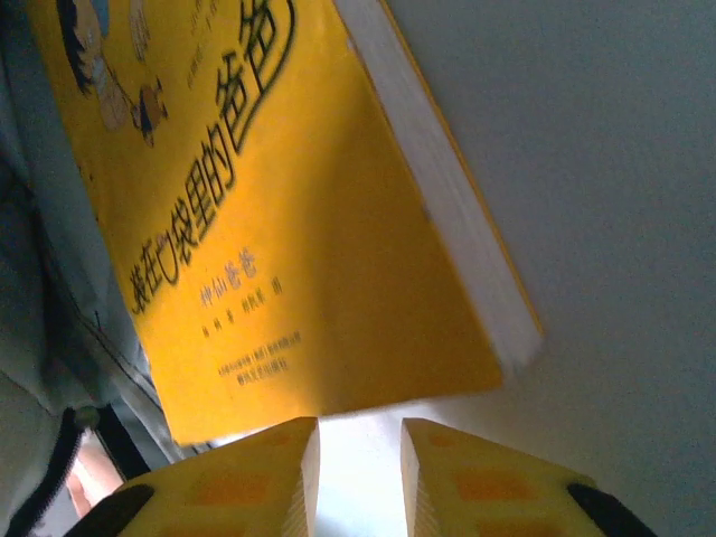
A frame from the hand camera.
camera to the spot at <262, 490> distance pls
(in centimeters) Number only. 6.2
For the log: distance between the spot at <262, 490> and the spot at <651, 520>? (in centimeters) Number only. 8.1
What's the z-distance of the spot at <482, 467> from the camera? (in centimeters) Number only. 7.0
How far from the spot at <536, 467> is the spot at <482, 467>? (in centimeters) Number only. 0.8
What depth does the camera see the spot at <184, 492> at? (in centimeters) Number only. 6.2
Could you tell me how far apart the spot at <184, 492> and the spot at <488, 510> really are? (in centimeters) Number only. 4.2
